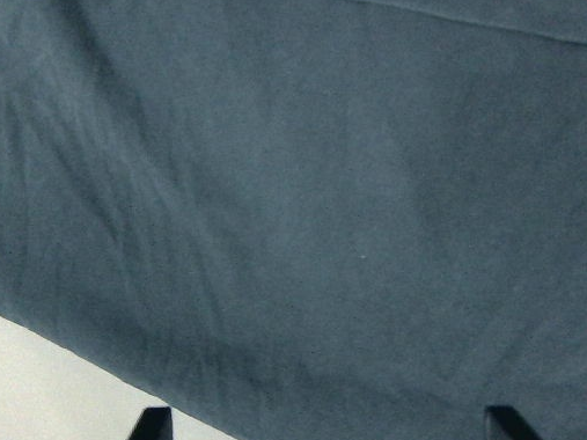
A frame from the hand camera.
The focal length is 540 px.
### How far does the camera sit from pixel 564,288 in m? Roughly is fine.
Close to 0.24 m.

### what is distance of pixel 286,280 to the camera
In m, please. Roughly is fine.
Looks like 0.27 m.

### Does pixel 536,381 sit beyond the 0.61 m mark from the camera?
No

### how far away is pixel 387,59 from the camera in this shot
In m, please. Roughly is fine.
Its depth is about 0.24 m.

